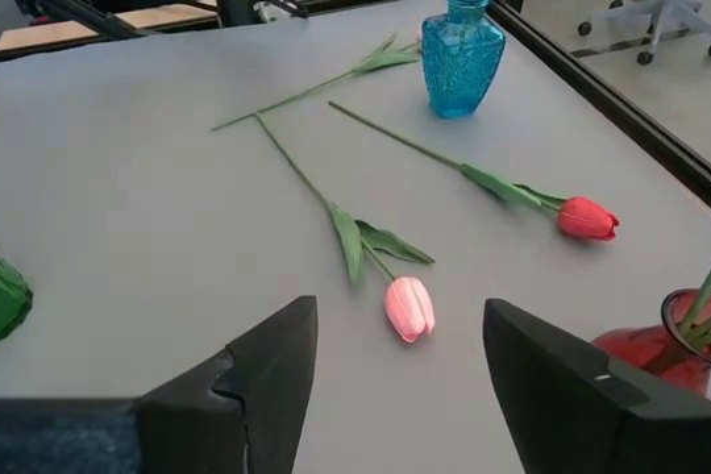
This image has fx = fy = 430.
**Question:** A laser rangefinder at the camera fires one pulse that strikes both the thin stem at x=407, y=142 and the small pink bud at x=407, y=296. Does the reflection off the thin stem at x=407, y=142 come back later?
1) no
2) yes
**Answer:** 2) yes

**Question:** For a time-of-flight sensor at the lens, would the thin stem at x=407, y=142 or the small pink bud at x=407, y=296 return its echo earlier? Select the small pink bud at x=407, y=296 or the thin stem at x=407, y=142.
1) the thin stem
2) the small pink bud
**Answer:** 2) the small pink bud

